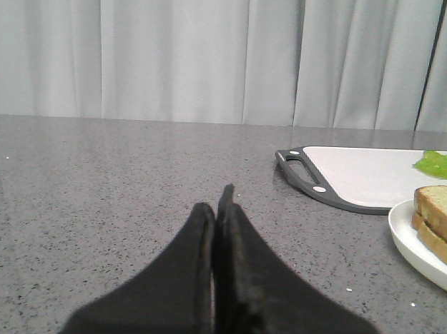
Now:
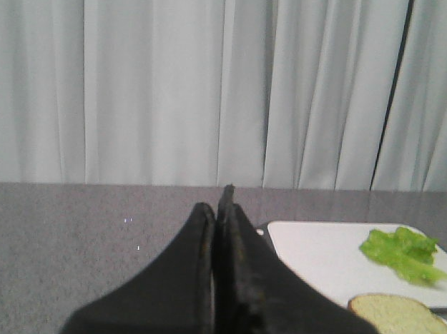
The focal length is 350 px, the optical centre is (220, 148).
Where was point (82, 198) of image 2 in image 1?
[98, 128]
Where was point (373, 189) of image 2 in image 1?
[418, 128]
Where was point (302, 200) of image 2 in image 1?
[339, 134]
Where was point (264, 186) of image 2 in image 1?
[295, 125]
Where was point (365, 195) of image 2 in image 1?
[410, 133]
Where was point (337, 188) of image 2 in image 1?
[377, 127]
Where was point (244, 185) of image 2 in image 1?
[273, 123]
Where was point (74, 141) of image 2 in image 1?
[90, 70]
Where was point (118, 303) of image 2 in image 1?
on the gripper
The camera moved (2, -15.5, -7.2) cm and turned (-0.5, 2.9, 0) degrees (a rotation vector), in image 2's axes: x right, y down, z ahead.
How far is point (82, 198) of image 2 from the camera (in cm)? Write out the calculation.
Match in image 1: (98, 128)
Lens distortion: small
With the camera's turn undone = (98, 128) rotated by (0.5, -2.9, 0) degrees = (78, 125)
Shift in y = 125 - 198 = -73 px
Pixels from centre = 125 - 148 = -23 px
Depth = (focal length * move down - pixels from centre * move ahead) / shift = (350 * (-15.5) - (-23) * (-7.2)) / (-73) = (-5425 - 165.6) / (-73) = -5590.6 / (-73) = 76.6 cm
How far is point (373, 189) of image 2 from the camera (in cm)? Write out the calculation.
Match in image 1: (418, 128)
Lens distortion: small
With the camera's turn undone = (418, 128) rotated by (0.5, -2.9, 0) degrees = (395, 126)
Shift in y = 126 - 189 = -63 px
Pixels from centre = 126 - 148 = -22 px
Depth = (focal length * move down - pixels from centre * move ahead) / shift = (350 * (-15.5) - (-22) * (-7.2)) / (-63) = (-5425 - 158.4) / (-63) = -5583.4 / (-63) = 88.6 cm
